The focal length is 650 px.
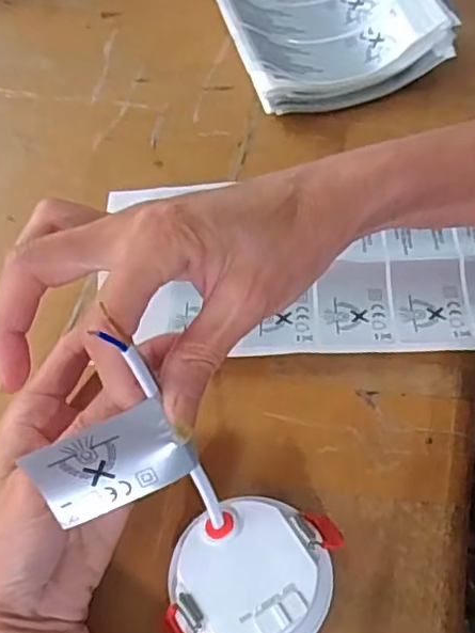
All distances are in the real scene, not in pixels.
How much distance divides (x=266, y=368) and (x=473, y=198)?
0.440 feet

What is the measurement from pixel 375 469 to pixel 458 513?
0.146 ft

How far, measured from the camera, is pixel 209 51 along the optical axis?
1.644ft

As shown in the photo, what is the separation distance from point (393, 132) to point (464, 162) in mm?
183

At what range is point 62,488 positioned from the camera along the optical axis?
24.2 cm

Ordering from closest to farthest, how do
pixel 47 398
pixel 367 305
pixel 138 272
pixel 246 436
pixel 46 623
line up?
pixel 138 272 → pixel 46 623 → pixel 47 398 → pixel 246 436 → pixel 367 305

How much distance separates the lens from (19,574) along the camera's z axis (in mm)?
243

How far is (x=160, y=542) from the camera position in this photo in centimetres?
30.6

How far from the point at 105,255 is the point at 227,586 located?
144 mm

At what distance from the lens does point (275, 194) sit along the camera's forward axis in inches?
9.89

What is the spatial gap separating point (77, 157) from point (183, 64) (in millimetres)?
114

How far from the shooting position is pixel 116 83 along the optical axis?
0.49 m

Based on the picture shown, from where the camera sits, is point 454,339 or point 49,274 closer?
point 49,274

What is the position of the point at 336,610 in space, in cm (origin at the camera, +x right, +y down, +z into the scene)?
(4.5, 13.3, 28.4)

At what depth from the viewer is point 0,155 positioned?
1.479ft

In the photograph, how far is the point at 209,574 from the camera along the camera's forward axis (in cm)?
26.8

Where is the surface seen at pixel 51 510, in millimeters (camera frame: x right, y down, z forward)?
(-71, 75, 246)

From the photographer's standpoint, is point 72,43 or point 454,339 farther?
point 72,43

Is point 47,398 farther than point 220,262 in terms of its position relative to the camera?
Yes

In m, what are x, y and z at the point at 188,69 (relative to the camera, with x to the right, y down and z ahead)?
(-0.036, -0.178, 0.495)

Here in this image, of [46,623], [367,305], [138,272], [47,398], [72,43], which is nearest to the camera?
[138,272]

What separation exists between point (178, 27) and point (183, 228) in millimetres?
348

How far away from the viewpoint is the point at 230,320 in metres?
0.24
